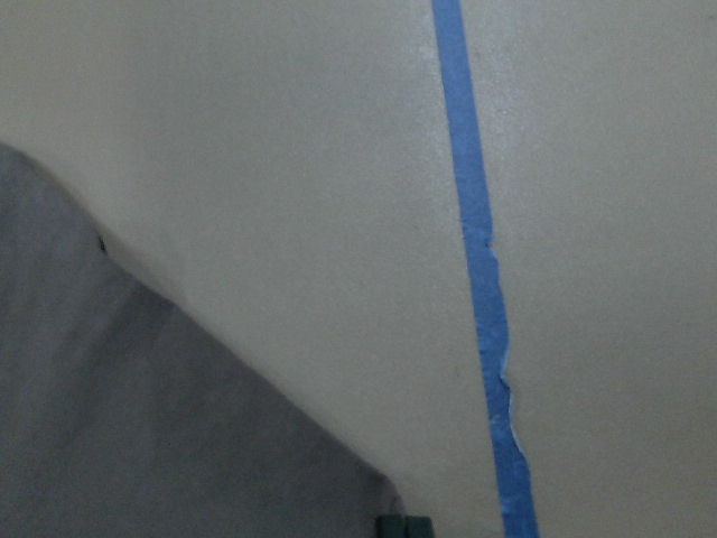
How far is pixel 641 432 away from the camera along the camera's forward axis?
15.8cm

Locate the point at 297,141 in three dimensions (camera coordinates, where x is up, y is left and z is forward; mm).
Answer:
(46, 23, 191)

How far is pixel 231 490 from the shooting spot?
0.167 m

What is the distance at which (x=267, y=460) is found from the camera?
167mm

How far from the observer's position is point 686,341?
16.1 cm

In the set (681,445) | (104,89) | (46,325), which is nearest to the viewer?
(681,445)

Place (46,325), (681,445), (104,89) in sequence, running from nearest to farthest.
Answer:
1. (681,445)
2. (46,325)
3. (104,89)

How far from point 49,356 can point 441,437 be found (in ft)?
0.456

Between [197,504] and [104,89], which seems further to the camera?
[104,89]

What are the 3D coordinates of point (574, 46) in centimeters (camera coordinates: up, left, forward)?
(7.9, -7.6, 18.5)

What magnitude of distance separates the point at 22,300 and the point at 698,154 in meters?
0.241

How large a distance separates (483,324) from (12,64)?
0.215 meters

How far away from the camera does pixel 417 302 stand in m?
0.174

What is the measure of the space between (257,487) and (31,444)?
0.270 feet

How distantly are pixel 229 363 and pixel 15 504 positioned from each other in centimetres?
8.7

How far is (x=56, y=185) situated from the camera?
20.0cm

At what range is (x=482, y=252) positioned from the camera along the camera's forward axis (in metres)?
0.175

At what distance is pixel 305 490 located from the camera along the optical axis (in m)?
0.162

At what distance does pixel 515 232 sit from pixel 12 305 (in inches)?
7.13

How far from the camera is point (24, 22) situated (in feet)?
0.711

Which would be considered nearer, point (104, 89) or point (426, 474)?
point (426, 474)

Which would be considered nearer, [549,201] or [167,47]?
[549,201]

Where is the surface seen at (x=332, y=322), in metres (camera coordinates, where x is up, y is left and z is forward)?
(-0.019, 0.009, 0.177)
